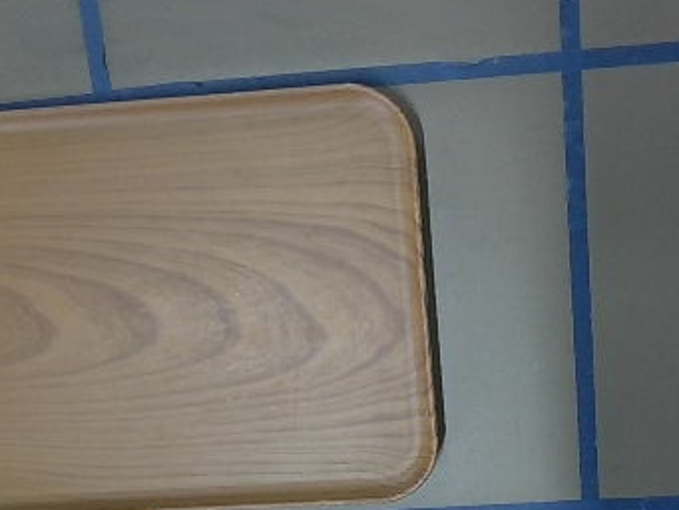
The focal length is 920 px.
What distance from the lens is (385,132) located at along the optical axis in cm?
48.5

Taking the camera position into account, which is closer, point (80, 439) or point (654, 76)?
point (654, 76)

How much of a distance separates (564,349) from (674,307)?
0.06m

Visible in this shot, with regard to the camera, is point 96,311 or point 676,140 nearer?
point 676,140

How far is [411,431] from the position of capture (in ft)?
1.65

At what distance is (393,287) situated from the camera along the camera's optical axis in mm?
494

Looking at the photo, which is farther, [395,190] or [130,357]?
[130,357]

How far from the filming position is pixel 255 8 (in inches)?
19.24

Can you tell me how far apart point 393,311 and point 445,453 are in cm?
8.5

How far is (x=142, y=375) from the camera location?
52.4cm

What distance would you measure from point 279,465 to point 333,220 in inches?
5.59

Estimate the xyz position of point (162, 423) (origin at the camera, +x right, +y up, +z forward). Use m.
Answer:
(-0.099, -0.095, 0.526)

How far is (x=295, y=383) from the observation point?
20.10 inches

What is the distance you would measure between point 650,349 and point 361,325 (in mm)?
156

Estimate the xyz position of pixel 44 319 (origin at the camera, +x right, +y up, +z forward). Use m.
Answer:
(-0.162, -0.036, 0.528)

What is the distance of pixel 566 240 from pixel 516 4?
12.1 centimetres

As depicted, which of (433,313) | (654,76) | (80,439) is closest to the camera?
(654,76)

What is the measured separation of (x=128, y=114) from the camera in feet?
1.66

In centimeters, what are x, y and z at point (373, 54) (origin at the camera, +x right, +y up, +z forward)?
(1.8, 10.2, 48.2)

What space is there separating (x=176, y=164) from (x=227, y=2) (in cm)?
8.7

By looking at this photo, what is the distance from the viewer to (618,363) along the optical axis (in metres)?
0.48

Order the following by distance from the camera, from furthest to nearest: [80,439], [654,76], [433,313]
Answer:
[80,439]
[433,313]
[654,76]

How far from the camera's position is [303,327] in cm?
50.5
